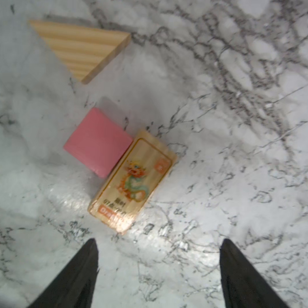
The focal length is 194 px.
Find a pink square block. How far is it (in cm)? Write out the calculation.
Location: (97, 141)
Endpoints: (77, 127), (120, 158)
Size in pixels = √((120 - 77)² + (158 - 127)²) = 53 px
True size ≈ 3.1 cm
Depth = focal length · true size / size in pixels = 194 · 3.1 / 53 = 11.3 cm
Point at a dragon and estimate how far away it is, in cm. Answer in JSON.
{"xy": [133, 180], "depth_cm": 12.1}
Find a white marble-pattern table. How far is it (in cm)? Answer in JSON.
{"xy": [293, 141], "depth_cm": 14.4}
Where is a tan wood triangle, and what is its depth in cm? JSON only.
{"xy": [82, 47], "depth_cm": 10.9}
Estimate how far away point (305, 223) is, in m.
0.15
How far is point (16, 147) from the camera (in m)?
0.12
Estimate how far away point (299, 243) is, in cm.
15.7
